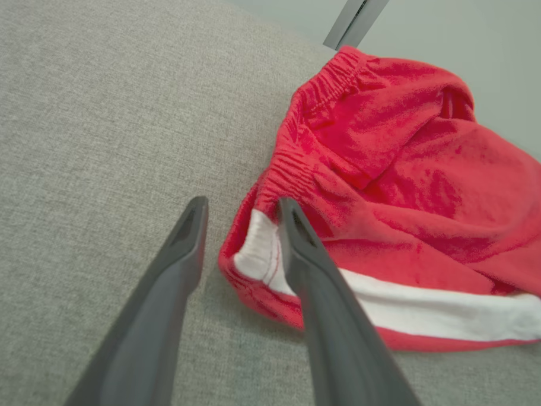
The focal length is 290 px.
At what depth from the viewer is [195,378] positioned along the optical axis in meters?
0.111

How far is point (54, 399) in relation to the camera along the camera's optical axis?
0.089 m

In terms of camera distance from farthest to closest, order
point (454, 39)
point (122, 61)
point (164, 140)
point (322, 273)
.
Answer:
point (454, 39), point (122, 61), point (164, 140), point (322, 273)

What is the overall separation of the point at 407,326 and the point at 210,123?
0.152m

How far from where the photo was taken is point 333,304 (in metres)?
0.073

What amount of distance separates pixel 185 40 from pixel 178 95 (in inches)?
3.01

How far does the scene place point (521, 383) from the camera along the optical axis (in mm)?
182

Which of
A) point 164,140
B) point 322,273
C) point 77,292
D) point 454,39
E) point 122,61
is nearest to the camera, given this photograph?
point 322,273

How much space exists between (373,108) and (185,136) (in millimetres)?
110

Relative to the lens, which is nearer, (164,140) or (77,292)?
(77,292)

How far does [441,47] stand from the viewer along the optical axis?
67.6 centimetres

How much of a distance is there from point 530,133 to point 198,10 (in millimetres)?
964

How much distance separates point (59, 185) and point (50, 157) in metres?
0.016

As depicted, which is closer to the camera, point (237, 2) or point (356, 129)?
point (356, 129)

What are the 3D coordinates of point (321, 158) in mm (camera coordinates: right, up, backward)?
(28, 26, -167)

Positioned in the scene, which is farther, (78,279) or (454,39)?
(454,39)

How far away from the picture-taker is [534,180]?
0.628 feet

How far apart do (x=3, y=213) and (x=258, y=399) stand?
128 mm

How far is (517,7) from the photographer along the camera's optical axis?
2.000ft

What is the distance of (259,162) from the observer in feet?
0.585

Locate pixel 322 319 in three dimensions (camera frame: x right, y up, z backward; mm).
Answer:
(12, -27, -70)

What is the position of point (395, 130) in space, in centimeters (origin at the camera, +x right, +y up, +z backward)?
(7.2, 4.2, -17.6)

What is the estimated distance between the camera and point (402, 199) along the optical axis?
7.17 inches
